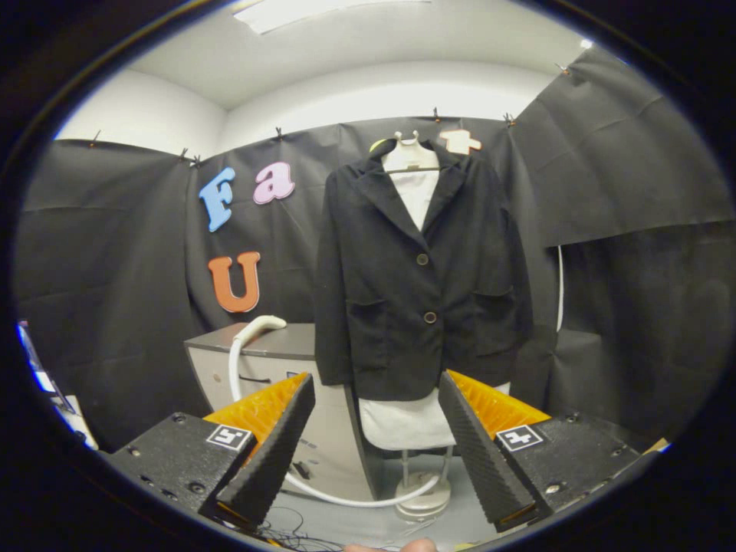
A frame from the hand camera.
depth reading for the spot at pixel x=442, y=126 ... 0.944 m
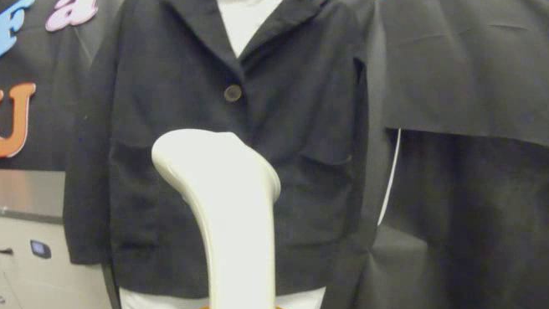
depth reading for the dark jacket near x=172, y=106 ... 0.335 m
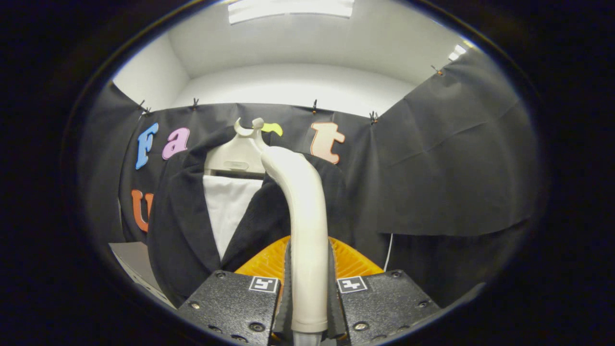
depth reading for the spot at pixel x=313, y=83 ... 1.011 m
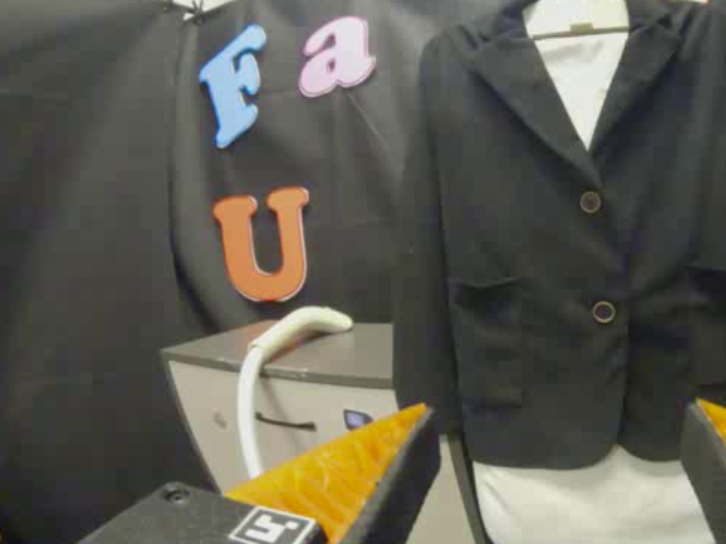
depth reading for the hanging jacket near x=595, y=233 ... 0.439 m
